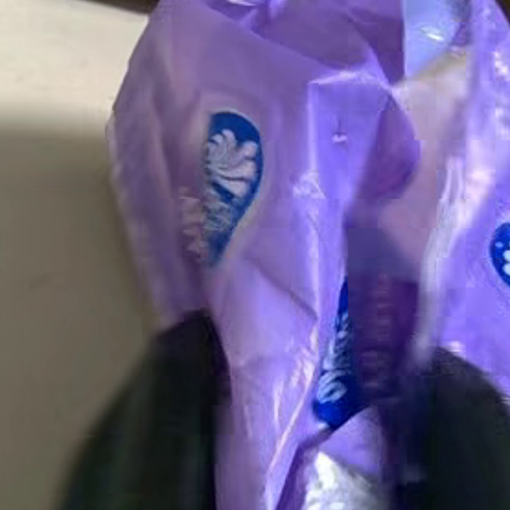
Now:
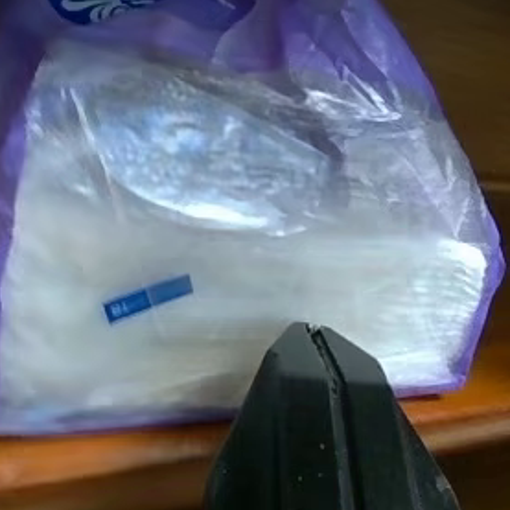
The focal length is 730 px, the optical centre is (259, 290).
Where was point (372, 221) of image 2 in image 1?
out of view
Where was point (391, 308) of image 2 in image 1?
out of view
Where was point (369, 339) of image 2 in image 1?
out of view
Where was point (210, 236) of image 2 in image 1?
out of view
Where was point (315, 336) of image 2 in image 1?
out of view
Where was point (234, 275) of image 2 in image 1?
out of view
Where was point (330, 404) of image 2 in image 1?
on the gripper
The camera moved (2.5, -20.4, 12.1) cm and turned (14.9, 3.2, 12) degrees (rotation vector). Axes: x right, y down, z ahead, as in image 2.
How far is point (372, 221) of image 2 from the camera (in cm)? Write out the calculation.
Same point in image 1: out of view, so can't triangulate
Depth by eye ≈ 12.0 cm
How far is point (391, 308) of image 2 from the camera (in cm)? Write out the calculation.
Same point in image 1: out of view, so can't triangulate
Depth by eye ≈ 13.0 cm
